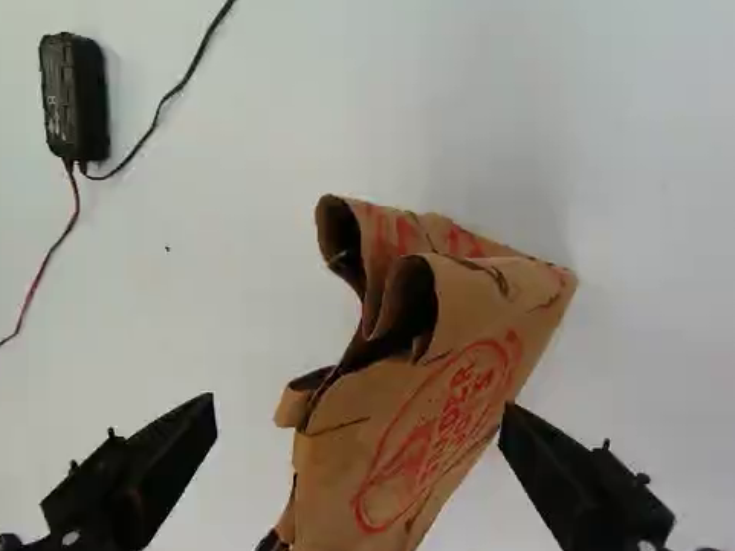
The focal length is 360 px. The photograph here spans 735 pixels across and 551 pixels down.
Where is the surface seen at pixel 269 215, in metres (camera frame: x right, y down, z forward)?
(-0.138, -0.082, 0.523)

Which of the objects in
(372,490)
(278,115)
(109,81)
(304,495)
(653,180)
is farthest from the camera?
(109,81)

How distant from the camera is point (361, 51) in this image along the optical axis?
0.446m

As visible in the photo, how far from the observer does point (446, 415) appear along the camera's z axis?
0.894ft

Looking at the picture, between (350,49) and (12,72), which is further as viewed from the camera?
(12,72)

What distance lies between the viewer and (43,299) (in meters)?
0.752

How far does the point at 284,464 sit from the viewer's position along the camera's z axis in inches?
22.75

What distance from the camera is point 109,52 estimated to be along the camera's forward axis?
58.6 centimetres

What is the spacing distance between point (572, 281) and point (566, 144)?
136 mm

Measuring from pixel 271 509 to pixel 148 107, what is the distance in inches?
27.19

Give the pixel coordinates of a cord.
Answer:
(219,20)

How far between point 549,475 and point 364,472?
4.44 inches

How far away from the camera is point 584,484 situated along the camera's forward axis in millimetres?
118

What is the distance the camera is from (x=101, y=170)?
631mm

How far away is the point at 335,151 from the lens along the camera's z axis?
47.5 cm

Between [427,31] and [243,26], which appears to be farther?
[243,26]

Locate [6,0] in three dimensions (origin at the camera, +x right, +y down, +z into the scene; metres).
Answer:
(-0.635, -0.484, 0.655)

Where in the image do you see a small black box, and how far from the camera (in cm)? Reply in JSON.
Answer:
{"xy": [74, 98], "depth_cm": 57.0}

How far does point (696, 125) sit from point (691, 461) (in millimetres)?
335
